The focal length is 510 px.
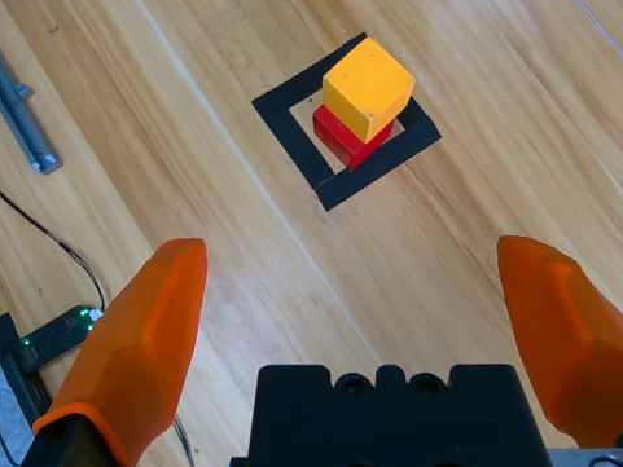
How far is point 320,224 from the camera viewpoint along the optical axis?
0.366 m

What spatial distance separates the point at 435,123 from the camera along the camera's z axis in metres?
0.373

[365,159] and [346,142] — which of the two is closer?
[346,142]

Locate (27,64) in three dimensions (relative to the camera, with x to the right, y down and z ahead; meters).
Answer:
(-0.218, -0.130, 0.394)

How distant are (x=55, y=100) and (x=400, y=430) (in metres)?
0.400

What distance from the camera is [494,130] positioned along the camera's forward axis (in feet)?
1.215

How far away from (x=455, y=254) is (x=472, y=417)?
295mm

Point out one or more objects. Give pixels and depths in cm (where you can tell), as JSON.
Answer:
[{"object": "tape", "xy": [303, 157], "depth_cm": 37.4}, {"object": "black cable", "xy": [13, 206]}, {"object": "small circuit board", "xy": [42, 339], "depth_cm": 35.2}]

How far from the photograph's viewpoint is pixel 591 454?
0.243 feet

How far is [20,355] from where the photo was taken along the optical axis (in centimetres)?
35.2

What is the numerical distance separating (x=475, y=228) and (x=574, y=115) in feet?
0.380

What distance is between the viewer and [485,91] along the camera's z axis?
0.375m

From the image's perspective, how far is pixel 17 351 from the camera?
0.353 m

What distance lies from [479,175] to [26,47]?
0.360 metres

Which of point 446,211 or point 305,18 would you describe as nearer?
point 446,211

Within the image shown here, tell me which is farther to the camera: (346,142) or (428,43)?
(428,43)

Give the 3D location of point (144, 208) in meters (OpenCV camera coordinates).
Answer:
(-0.121, -0.018, 0.373)

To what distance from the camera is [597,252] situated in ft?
1.159
